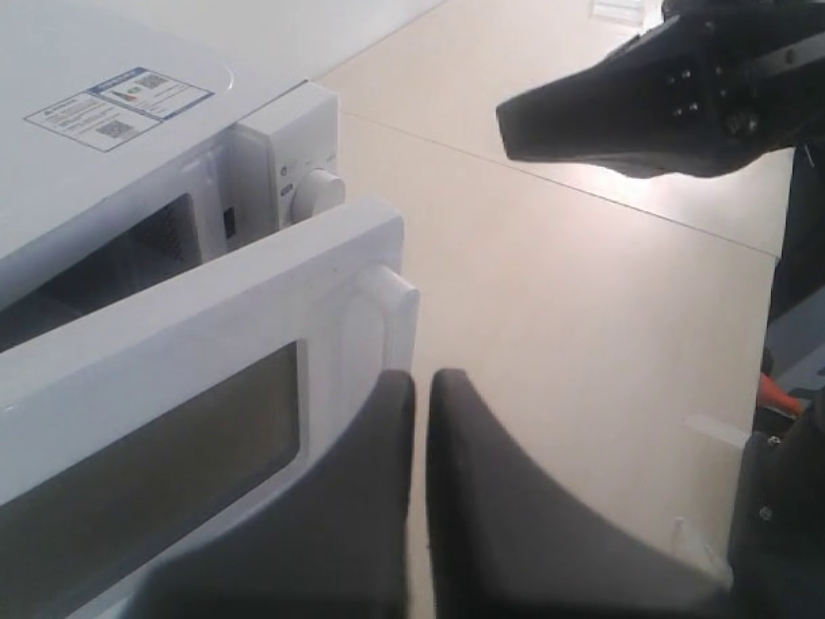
Q1. does the tool need to go right to center on the microwave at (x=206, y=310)
A1. No

Q2. Where along the depth axis is the microwave, counting from the camera? In mm, please.
A2. 297 millimetres

